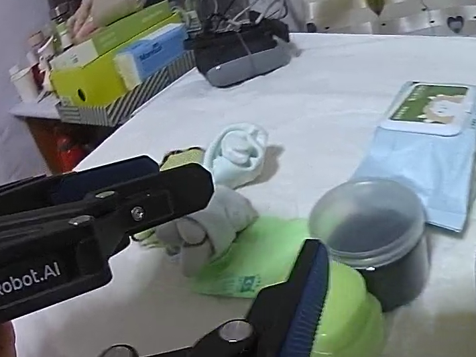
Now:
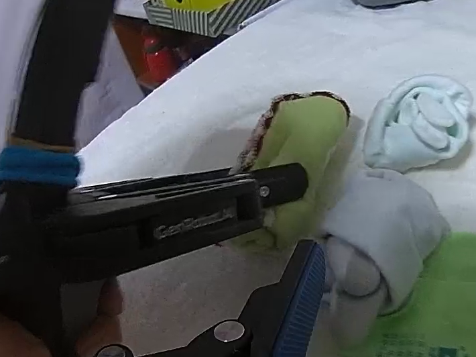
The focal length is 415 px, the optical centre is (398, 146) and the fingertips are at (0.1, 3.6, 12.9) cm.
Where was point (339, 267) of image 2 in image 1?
[182, 230]
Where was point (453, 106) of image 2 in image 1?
[253, 139]
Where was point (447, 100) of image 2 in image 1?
[249, 137]
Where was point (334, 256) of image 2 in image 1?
[178, 227]
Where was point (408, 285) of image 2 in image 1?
[225, 244]
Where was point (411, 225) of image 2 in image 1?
[224, 208]
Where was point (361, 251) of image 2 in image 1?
[190, 220]
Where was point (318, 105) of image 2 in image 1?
[192, 156]
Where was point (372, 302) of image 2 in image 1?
[202, 249]
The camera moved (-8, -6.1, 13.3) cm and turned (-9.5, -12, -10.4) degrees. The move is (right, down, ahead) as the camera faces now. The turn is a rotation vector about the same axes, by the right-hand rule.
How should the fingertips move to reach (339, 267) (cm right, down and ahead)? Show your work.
Same point in image 1: (182, 230)
Lens distortion: significant, but it mostly cancels in the depth
With the camera's turn undone = (182, 230) rotated by (9.5, 12, 10.4) degrees = (280, 127)
Parallax in y = 127 - 267 = -140 px
Pixels from centre = 127 - 146 = -19 px
Depth = (focal length · move down - pixels from centre · move ahead) / parallax = (415 · (-6.1) - (-19) · 13.3) / (-140) = (-2531.5 - (-252.7)) / (-140) = -2278.8 / (-140) = 16.3 cm
Right of the camera ≈ -2.4 cm
Down from the camera ≈ 4.9 cm
Offset = (right, down, depth) - fingertips = (-2.4, 4.9, 16.3) - (0.1, 3.6, 12.9) = (-2.5, 1.3, 3.4) cm
Would the fingertips close on that exact spot? no
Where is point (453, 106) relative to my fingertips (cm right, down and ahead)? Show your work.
Same point in image 1: (253, 139)
Lens distortion: too large to triangulate
Depth by eye ≈ 24.3 cm
Right of the camera = (x - centre x) · depth / focal length = (453 - 398) · 24.3 / 415 = 3.2 cm
Down from the camera = (y - centre y) · depth / focal length = (106 - 146) · 24.3 / 415 = -2.3 cm
Offset = (right, down, depth) - fingertips = (3.2, -2.3, 24.3) - (0.1, 3.6, 12.9) = (3.1, -5.9, 11.4) cm
Would the fingertips close on that exact spot? no
